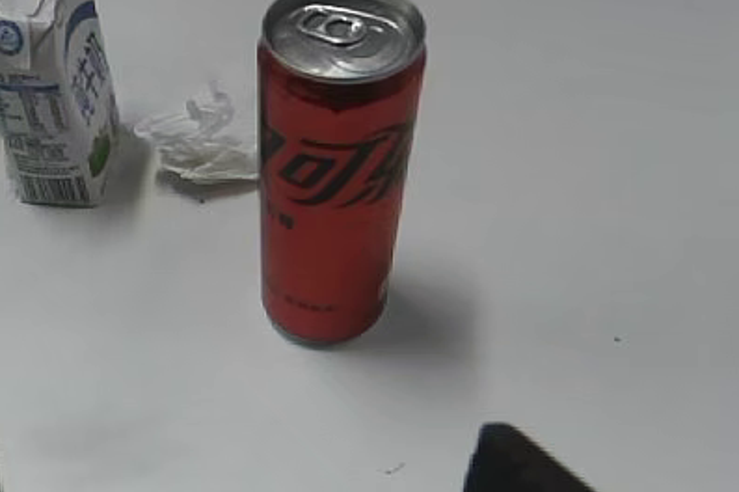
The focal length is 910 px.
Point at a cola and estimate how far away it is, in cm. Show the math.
Location: (339, 161)
Endpoints: (257, 164), (408, 164)
Apparent size = 408 - 257 = 151 px
Real size ≈ 5.5 cm
Depth = focal length × real size / apparent size = 910 × 5.5 / 151 = 33.1 cm
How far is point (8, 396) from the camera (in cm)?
38.7
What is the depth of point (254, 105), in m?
0.499
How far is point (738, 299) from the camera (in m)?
0.408
